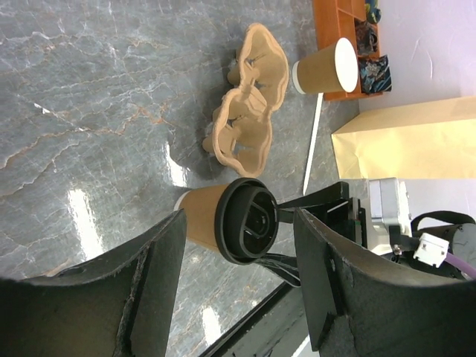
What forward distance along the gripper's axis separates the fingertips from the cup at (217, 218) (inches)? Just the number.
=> 2.4
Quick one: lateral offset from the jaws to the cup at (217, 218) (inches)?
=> left 0.8
